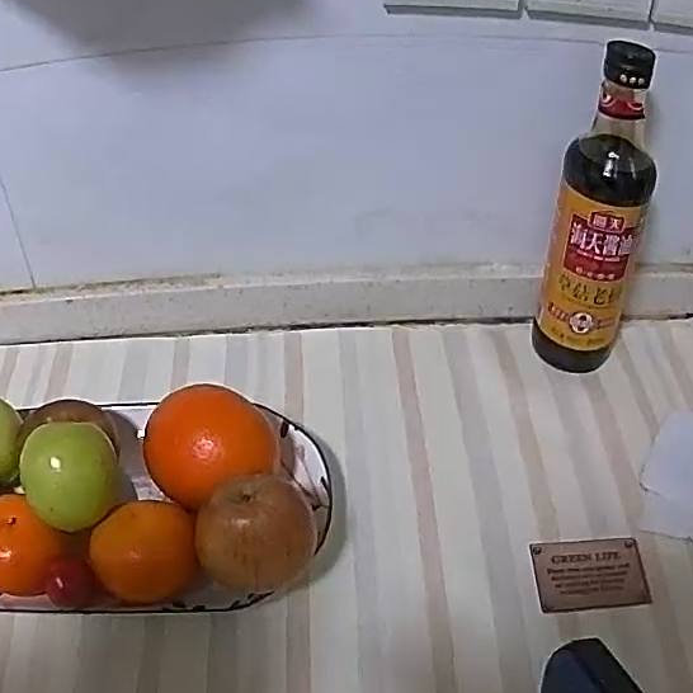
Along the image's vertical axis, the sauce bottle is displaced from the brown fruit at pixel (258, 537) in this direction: up.
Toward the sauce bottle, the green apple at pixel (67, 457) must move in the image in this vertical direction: up.
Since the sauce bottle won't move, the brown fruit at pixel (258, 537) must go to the right in the image to meet it.
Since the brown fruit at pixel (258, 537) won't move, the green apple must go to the right in the image to meet it.
